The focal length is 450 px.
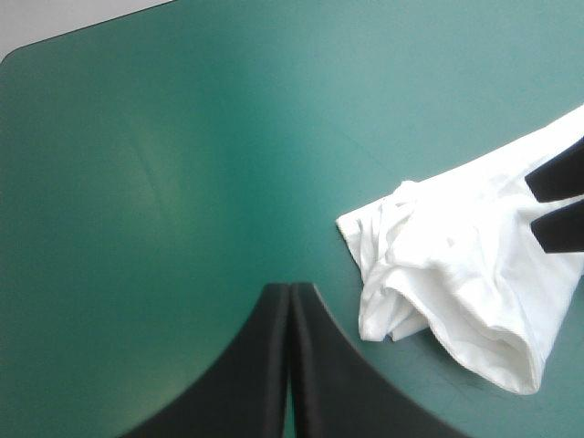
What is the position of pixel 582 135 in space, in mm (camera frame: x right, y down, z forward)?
(265, -55, 411)

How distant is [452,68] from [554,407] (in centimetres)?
31.5

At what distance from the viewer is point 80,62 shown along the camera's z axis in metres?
0.55

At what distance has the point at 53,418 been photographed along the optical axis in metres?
0.41

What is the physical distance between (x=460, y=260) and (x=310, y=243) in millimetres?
131

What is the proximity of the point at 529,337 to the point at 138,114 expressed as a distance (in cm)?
43.9

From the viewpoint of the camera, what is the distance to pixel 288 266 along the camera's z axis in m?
0.42

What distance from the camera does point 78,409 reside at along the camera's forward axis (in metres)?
0.41

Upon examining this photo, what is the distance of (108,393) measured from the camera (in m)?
0.41

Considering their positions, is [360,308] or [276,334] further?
[360,308]

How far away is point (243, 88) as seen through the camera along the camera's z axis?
0.50 m

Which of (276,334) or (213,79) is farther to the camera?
(213,79)

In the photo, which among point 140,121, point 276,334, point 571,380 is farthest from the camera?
point 140,121

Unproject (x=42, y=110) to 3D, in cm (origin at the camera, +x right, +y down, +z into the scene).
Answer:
(-28.7, -10.0, 53.2)

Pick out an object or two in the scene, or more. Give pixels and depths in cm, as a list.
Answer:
- T-shirt (456, 275): 36.8 cm

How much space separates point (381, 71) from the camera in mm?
474

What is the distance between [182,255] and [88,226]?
111mm

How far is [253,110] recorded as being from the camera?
1.593ft
